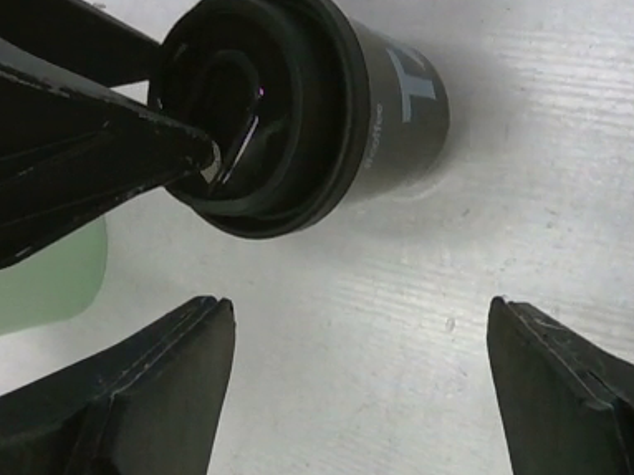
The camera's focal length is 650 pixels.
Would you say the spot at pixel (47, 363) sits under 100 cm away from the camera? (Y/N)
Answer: Y
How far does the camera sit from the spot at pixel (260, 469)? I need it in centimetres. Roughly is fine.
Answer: 36
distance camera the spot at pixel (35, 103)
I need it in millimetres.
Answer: 173
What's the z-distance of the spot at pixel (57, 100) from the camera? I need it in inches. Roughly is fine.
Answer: 7
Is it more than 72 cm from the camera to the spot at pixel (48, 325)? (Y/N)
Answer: N
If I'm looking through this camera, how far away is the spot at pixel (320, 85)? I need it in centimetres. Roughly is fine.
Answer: 19
